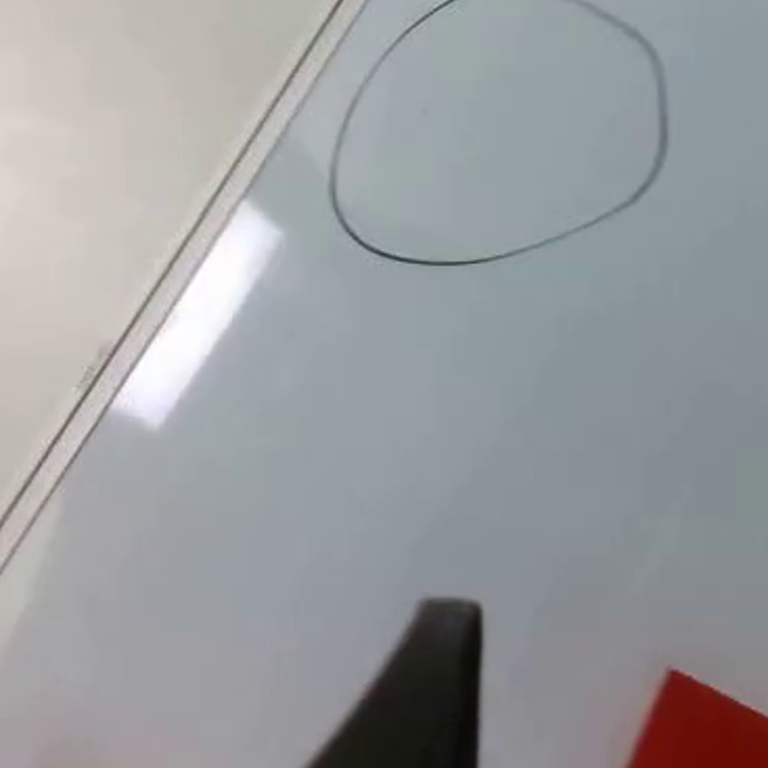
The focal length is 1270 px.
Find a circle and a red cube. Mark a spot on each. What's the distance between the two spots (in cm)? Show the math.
Circle: at (499, 122), depth ≈ 48.6 cm
Red cube: at (727, 754), depth ≈ 35.1 cm
Difference in the image plane ≈ 20.9 cm
Depth difference = 48.6 − 35.1 = 13.5 cm
Total distance = √(difference in the image plane² + depth difference²) = √(20.9² + 13.5²) = 24.9 cm
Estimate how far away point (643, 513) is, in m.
0.422
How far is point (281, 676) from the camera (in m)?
0.425
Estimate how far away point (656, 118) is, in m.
0.475
